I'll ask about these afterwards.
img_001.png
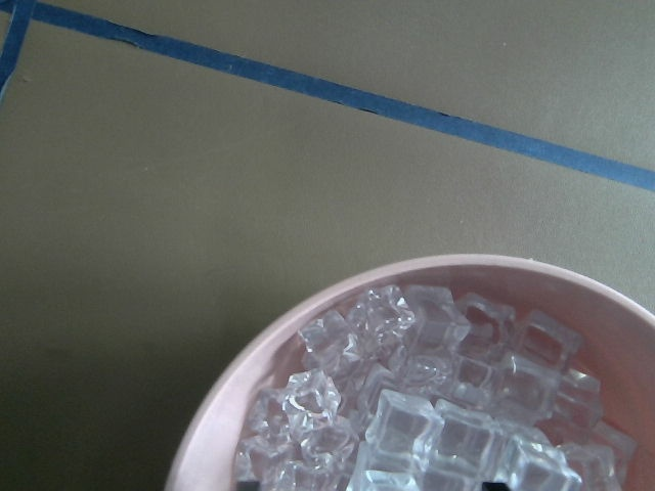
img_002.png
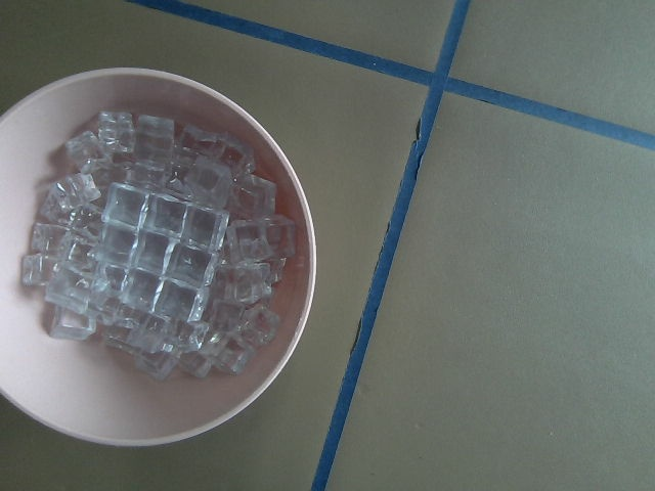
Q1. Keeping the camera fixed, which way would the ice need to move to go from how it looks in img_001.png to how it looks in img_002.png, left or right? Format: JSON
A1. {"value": "left"}

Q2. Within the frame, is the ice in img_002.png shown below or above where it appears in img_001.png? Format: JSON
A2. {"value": "above"}

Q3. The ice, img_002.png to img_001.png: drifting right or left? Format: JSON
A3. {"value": "right"}

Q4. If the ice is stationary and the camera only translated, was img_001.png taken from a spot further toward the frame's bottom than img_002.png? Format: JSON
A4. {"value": "no"}

